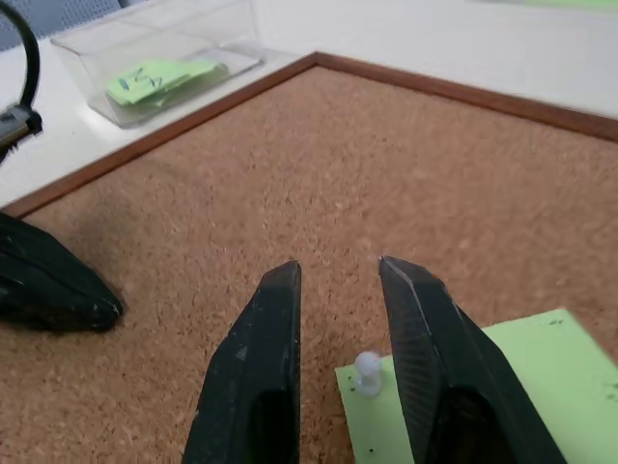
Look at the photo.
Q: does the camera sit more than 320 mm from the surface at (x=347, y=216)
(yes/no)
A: No
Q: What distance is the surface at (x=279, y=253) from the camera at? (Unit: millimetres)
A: 152 mm
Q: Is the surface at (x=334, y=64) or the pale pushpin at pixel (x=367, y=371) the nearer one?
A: The pale pushpin at pixel (x=367, y=371)
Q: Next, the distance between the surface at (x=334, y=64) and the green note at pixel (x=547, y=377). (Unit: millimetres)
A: 247 mm
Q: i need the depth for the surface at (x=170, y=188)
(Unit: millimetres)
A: 198 mm
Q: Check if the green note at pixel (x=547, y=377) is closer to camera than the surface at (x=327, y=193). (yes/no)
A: Yes
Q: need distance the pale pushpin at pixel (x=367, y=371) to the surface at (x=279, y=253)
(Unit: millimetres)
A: 65 mm
